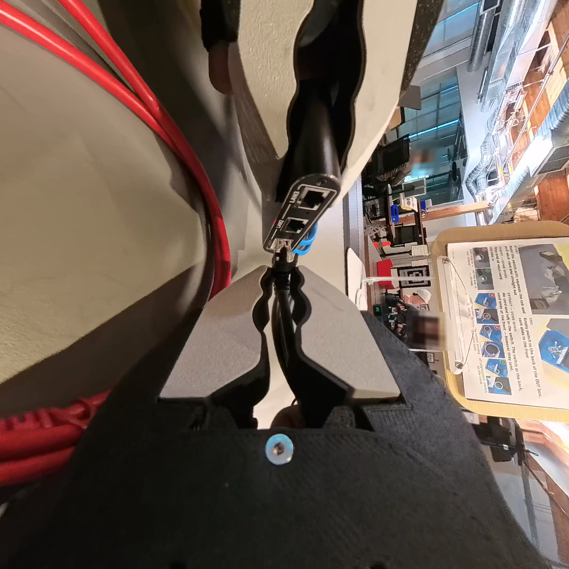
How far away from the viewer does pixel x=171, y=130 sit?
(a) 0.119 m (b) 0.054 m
a
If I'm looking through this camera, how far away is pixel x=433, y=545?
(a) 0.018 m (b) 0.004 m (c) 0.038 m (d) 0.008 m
c
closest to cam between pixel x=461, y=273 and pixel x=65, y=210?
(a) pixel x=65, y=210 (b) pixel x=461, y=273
a
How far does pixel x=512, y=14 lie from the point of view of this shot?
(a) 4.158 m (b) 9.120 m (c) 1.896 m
a
